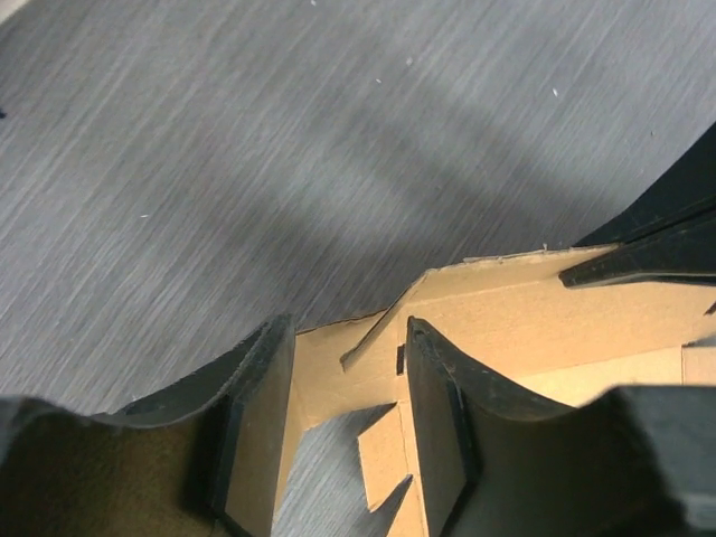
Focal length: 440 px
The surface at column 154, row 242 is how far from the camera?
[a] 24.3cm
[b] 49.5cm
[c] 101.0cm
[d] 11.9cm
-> [a]
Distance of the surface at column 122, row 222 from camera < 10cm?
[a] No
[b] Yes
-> [a]
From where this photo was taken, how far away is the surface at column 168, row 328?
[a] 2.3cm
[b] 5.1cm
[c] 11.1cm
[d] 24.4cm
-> [d]
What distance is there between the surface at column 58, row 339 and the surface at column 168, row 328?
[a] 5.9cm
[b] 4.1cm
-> [a]
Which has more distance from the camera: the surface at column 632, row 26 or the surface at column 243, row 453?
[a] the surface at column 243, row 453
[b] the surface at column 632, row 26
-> [b]
